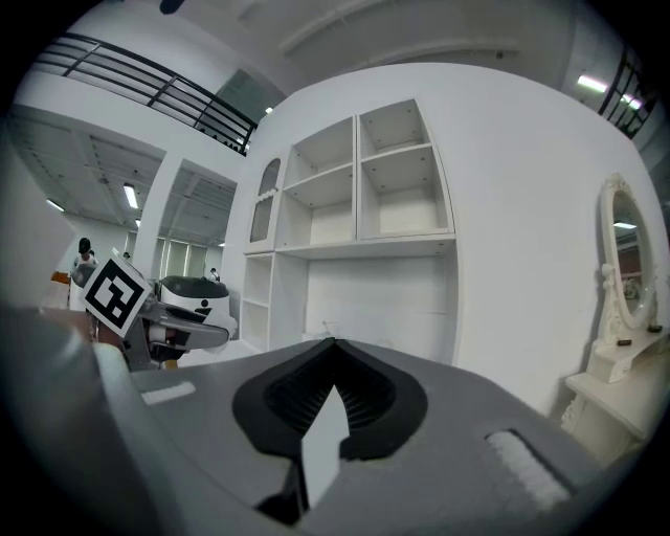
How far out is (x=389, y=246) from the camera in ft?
1.570

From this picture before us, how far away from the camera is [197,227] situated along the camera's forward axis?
3.602 metres

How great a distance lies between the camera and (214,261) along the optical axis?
518.8cm

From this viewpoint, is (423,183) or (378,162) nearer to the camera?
(378,162)

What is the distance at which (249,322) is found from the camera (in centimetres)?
80.4

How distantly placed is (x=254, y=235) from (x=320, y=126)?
1006mm

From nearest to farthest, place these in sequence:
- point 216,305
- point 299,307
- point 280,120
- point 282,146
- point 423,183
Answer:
point 423,183, point 299,307, point 216,305, point 282,146, point 280,120

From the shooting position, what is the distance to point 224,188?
1987 millimetres

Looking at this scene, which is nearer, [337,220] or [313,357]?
[313,357]

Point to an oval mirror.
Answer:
(626,266)

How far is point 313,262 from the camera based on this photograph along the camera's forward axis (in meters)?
0.875

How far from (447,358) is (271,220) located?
0.873 metres

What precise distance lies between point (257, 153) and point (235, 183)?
50.2cm

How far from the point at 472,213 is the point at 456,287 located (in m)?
0.376

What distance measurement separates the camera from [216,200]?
2309 millimetres

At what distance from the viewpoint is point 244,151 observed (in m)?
1.831

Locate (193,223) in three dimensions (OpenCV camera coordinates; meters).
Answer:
(-3.786, -1.068, 3.252)

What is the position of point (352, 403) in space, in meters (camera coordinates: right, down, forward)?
(0.010, 0.091, 0.083)
